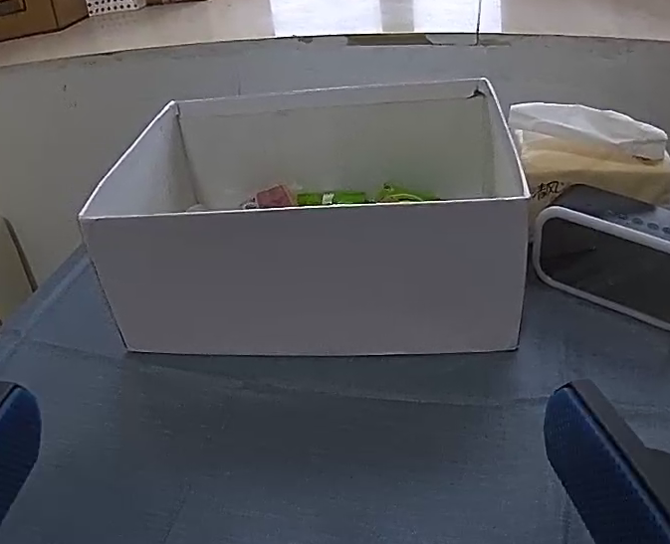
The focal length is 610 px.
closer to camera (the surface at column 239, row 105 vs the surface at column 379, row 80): the surface at column 239, row 105
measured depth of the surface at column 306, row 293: 38.8 cm
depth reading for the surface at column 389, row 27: 62.8 cm
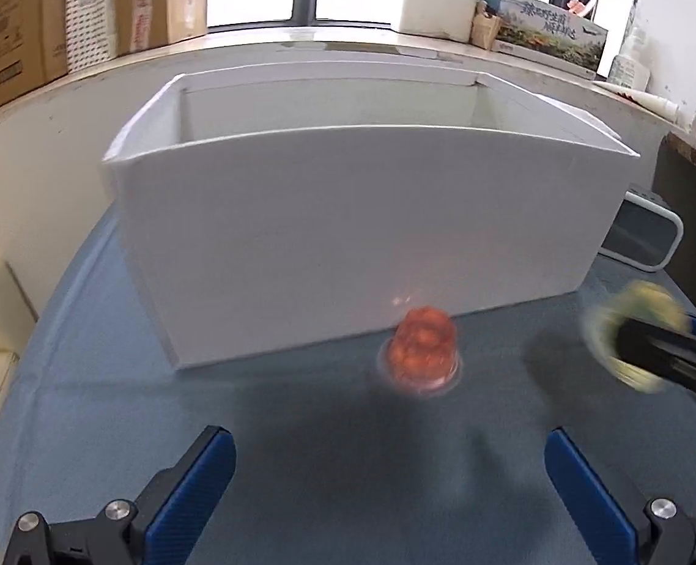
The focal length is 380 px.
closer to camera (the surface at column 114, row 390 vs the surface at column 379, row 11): the surface at column 114, row 390
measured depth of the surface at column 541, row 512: 13.1 cm
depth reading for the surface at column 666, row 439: 15.2 cm
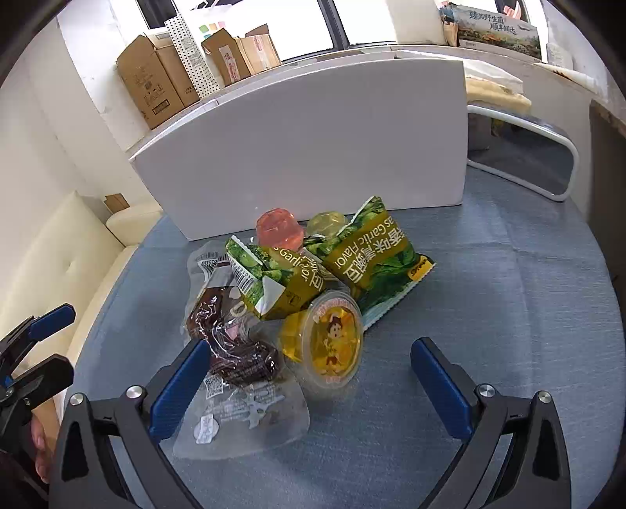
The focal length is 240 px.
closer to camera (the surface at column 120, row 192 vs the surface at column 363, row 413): the surface at column 363, row 413
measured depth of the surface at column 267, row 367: 13.0 cm
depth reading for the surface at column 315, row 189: 18.0 cm
